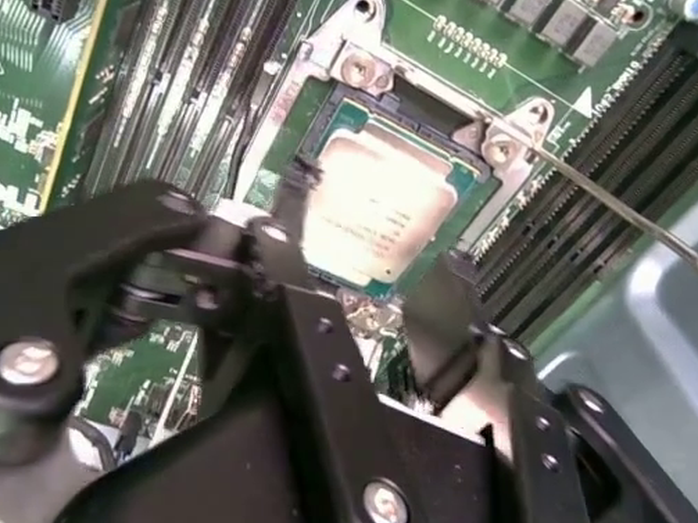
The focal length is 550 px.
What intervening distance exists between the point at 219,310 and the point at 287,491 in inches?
1.82

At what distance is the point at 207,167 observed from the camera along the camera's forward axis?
15.7 cm

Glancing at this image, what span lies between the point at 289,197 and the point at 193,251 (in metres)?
0.040

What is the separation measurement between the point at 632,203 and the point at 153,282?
14.2 cm

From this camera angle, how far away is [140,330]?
98 mm

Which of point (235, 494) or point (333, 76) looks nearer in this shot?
point (235, 494)

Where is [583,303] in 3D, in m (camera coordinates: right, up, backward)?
(0.081, -0.014, -0.193)

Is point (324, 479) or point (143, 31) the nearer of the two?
point (324, 479)

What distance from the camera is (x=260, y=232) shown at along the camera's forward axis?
4.39 inches

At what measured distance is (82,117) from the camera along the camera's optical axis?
0.410 feet

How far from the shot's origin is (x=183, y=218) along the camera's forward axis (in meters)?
0.103

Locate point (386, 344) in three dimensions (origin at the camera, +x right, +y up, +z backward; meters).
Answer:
(0.014, -0.031, -0.202)

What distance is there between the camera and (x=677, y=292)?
17.3cm

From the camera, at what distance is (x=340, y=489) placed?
0.061 metres

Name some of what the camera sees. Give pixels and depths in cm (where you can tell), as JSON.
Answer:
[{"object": "thin metal locking lever", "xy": [636, 224]}, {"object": "cpu", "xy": [375, 203], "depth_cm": 15.9}]

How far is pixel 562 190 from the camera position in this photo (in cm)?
16.6

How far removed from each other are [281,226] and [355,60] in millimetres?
49

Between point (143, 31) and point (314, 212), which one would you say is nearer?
point (143, 31)
